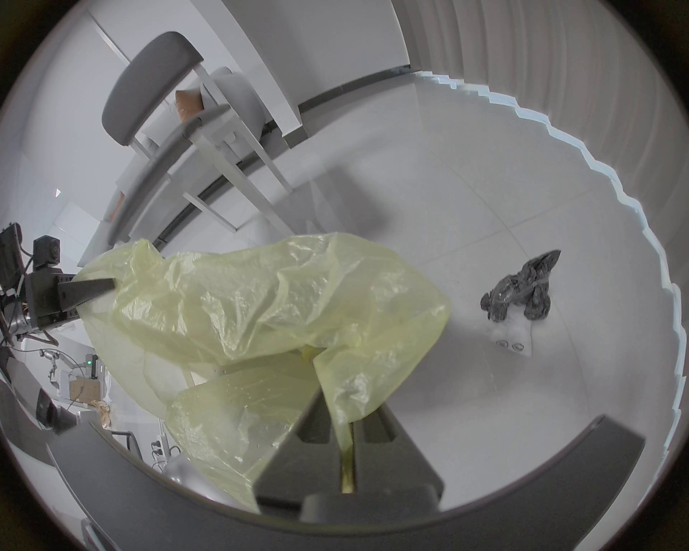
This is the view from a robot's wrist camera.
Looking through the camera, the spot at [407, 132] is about 66.7 centimetres away.
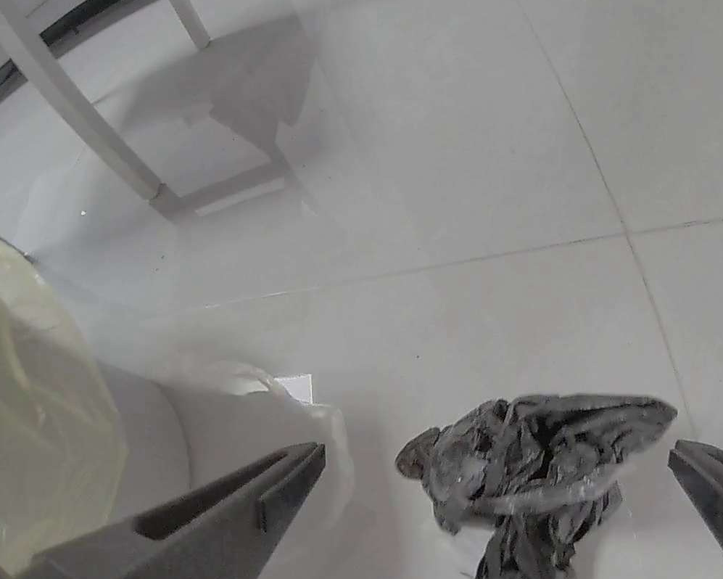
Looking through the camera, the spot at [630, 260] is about 25.7 centimetres away.
